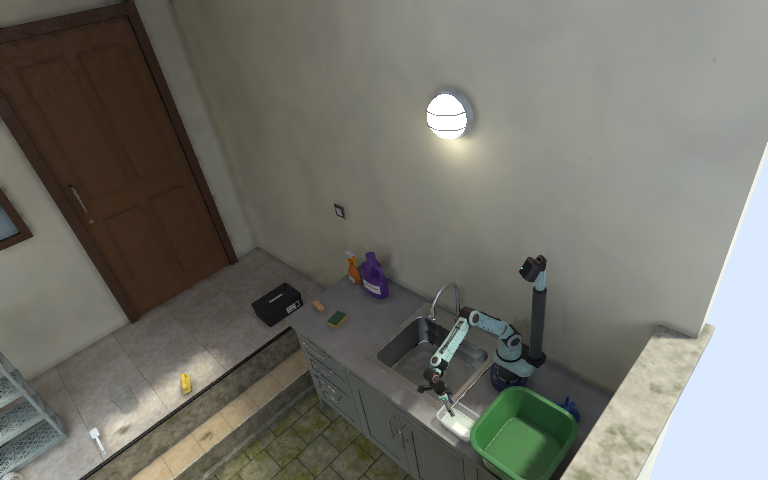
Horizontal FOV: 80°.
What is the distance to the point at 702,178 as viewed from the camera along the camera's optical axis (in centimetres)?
130.8

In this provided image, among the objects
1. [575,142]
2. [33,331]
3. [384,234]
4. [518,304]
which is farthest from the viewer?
[33,331]

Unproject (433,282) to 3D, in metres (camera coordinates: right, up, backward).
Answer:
(0.272, -0.234, -2.515)

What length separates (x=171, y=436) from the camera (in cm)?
286.5

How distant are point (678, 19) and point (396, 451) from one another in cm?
234.7

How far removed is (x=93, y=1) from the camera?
9.143ft

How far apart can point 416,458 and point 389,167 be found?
151.6cm

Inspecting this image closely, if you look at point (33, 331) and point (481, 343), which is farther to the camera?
point (33, 331)

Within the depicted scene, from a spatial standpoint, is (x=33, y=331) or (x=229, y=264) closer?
(x=33, y=331)

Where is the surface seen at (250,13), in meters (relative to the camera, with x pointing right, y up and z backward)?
(-0.725, 1.230, -2.482)

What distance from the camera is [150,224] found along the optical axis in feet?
11.28

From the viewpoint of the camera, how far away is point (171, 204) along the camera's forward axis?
3.49 metres

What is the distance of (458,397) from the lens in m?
2.07

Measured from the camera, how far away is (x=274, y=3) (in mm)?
2293

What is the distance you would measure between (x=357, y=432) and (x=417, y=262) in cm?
129.6

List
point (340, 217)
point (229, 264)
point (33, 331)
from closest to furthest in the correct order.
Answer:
point (340, 217) → point (33, 331) → point (229, 264)

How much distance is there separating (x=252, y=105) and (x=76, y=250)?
1594 millimetres

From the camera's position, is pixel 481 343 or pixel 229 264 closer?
pixel 481 343

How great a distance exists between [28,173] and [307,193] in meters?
1.71

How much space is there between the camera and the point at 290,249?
372.1 centimetres

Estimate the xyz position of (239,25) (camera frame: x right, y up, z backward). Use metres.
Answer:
(-0.827, 1.228, -2.618)

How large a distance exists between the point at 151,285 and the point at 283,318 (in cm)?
112.8

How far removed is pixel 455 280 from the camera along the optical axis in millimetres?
2366
